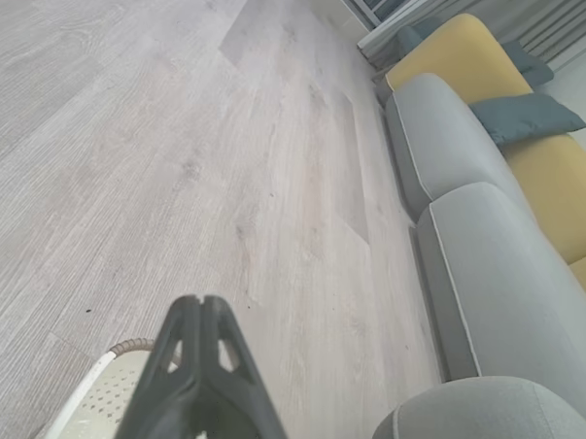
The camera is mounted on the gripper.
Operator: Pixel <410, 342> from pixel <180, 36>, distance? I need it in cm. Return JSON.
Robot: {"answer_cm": 112}
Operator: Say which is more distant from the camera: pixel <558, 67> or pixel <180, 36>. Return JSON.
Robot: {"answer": "pixel <558, 67>"}
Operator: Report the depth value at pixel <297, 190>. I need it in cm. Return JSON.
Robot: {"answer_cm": 143}
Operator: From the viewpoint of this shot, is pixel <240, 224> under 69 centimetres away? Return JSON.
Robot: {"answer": false}
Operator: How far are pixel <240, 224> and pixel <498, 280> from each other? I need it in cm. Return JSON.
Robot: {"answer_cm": 88}
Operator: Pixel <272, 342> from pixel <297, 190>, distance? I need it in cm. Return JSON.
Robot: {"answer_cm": 62}
